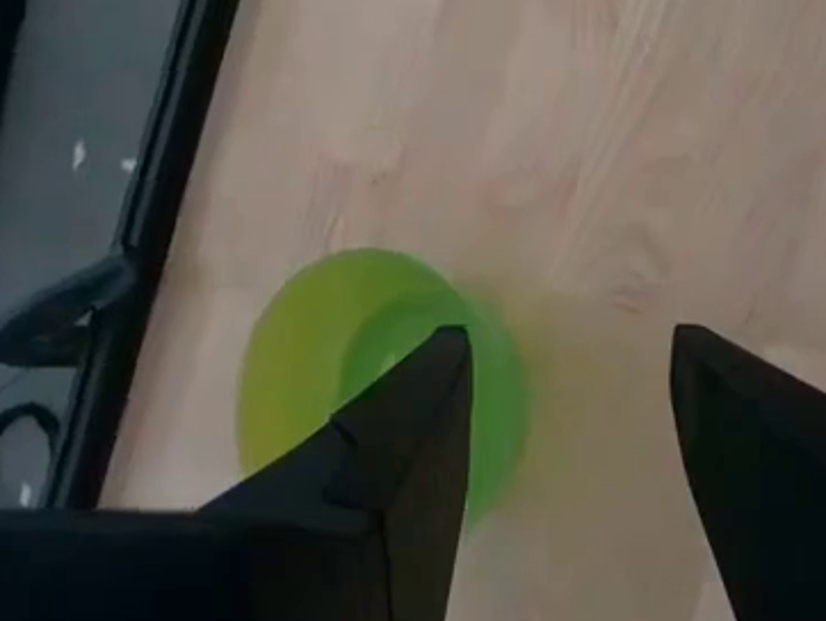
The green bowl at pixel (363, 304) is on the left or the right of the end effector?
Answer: Easy: left.
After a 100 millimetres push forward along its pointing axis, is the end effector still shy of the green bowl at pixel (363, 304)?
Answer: Yep.
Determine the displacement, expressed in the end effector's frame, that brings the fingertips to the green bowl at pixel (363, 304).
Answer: Move 72 millimetres left, 80 millimetres down and 187 millimetres forward.
